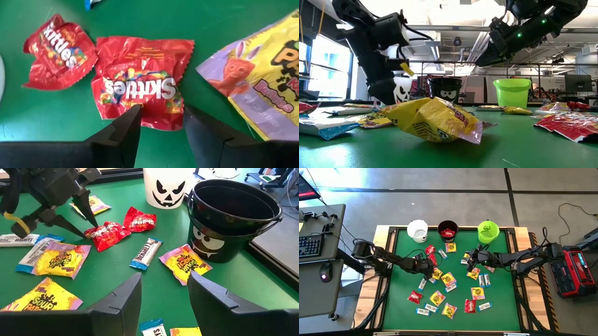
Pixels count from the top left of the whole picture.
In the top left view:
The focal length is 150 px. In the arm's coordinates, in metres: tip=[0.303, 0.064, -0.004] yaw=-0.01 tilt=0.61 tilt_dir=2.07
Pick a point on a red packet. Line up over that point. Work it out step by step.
Red packet: pixel (159, 118)
Spot straight below the gripper: (164, 111)
Error right in the picture ≈ -0.004 m
Error up in the picture ≈ -0.005 m
Picture right, in the arm's axes = (cos(yaw), sin(yaw)) = (cos(-0.01), sin(-0.01)) = (1.000, -0.010)
Picture up, in the arm's axes = (-sin(yaw), cos(yaw)) = (0.010, 1.000)
Move = error right · picture right + error up · picture up = -0.004 · (1.000, -0.010) + (-0.005) · (0.010, 1.000) = (-0.004, -0.005) m
New position = tip + move = (0.303, 0.064) + (-0.004, -0.005) = (0.299, 0.059) m
Length of the move = √((-0.004)² + (-0.005)²) = 0.006 m
Already lined up (within 0.02 m)? 0.006 < 0.02, so yes
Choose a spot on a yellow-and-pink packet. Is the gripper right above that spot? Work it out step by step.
Yellow-and-pink packet: pixel (262, 80)
Spot straight below the gripper: (164, 111)
Error right in the picture ≈ 0.062 m
Error up in the picture ≈ 0.019 m
Picture right, in the arm's axes = (cos(yaw), sin(yaw)) = (cos(-0.01), sin(-0.01)) = (1.000, -0.010)
Picture up, in the arm's axes = (-sin(yaw), cos(yaw)) = (0.010, 1.000)
Move = error right · picture right + error up · picture up = 0.062 · (1.000, -0.010) + 0.019 · (0.010, 1.000) = (0.062, 0.018) m
New position = tip + move = (0.303, 0.064) + (0.062, 0.018) = (0.365, 0.082) m
Length of the move = √(0.062² + 0.018²) = 0.065 m
Lined up (within 0.02 m)? 0.065 ≥ 0.02, so no
